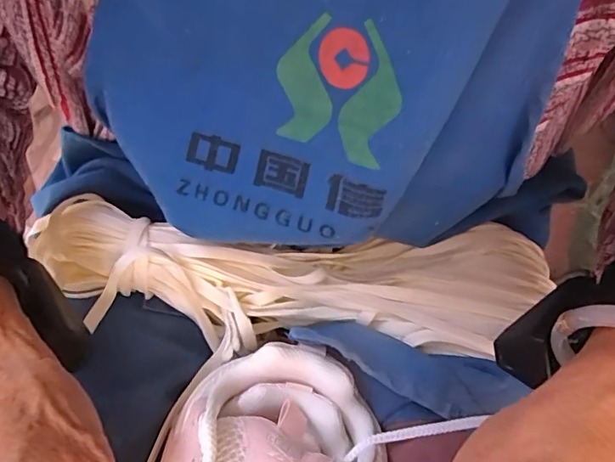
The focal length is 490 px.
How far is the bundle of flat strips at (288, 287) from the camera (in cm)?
30.5
